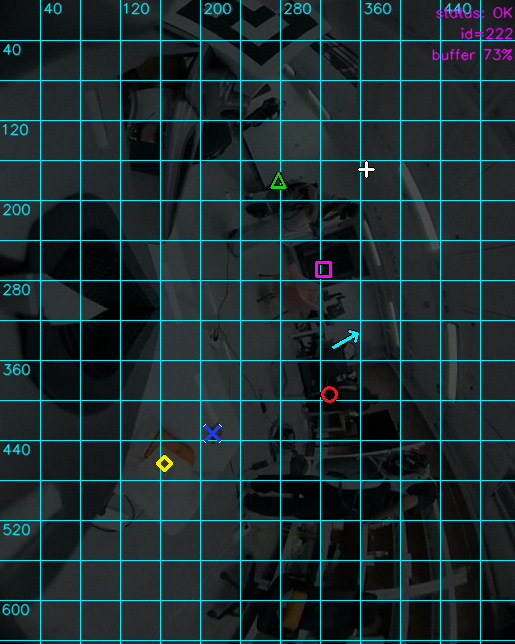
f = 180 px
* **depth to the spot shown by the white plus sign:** 3.1 m
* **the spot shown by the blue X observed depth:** 0.6 m
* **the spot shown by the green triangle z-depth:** 3.7 m
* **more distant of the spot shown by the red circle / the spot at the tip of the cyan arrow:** the spot at the tip of the cyan arrow
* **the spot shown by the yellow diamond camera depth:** 0.3 m
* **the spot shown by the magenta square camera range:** 5.4 m
